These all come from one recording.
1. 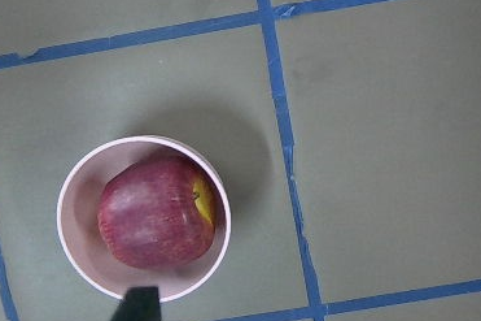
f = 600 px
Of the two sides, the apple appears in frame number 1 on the left.
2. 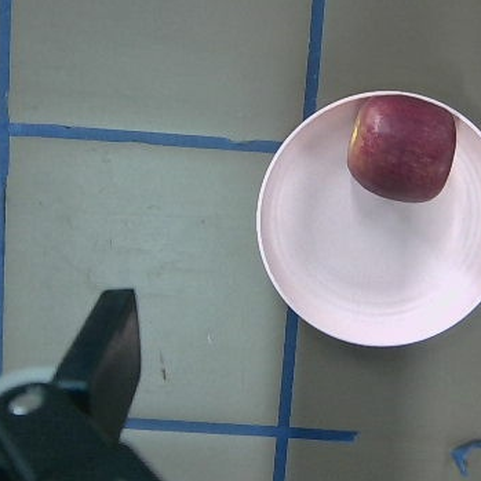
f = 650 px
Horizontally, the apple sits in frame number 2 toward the right.
